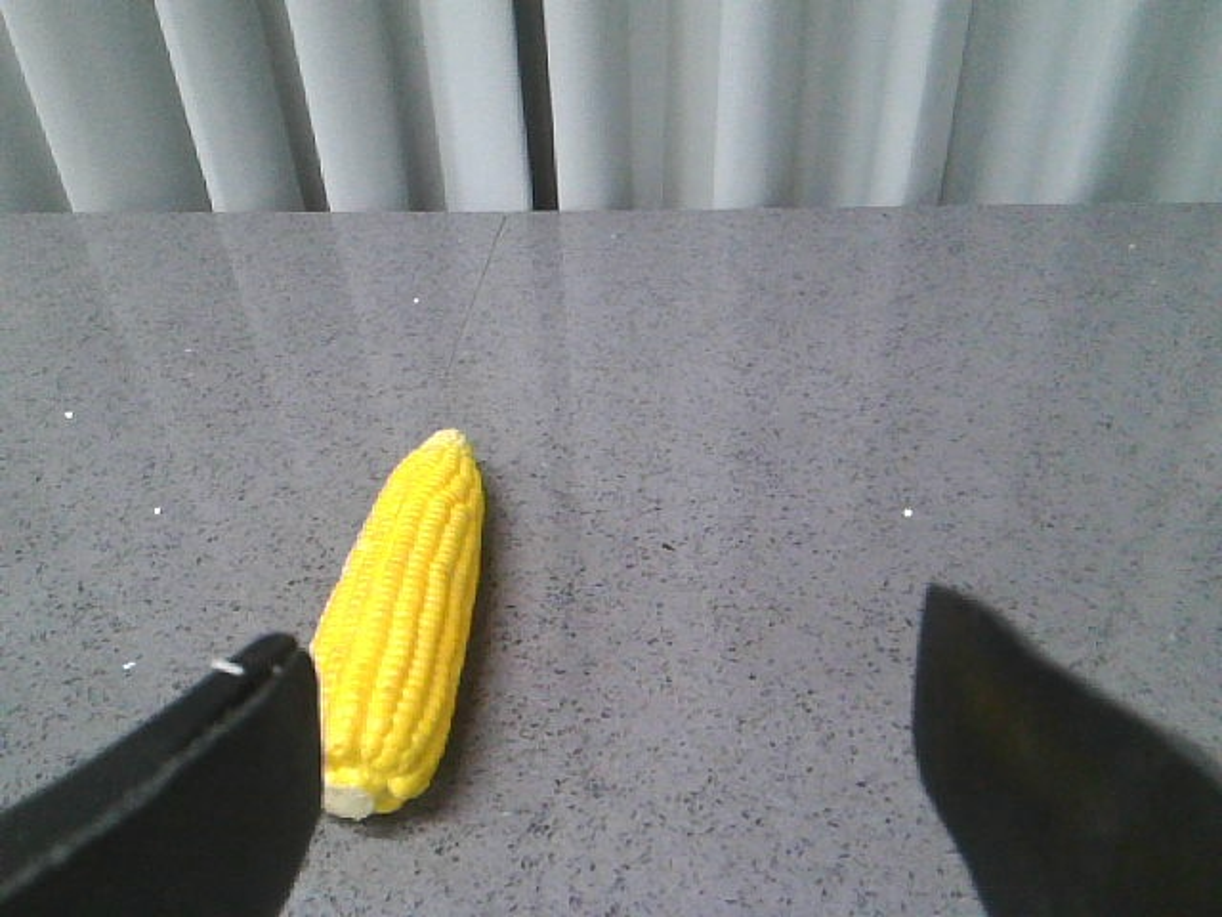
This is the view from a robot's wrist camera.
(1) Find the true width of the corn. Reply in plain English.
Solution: It's about 1.9 inches across.
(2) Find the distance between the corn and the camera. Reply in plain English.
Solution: Close to 11.8 inches.
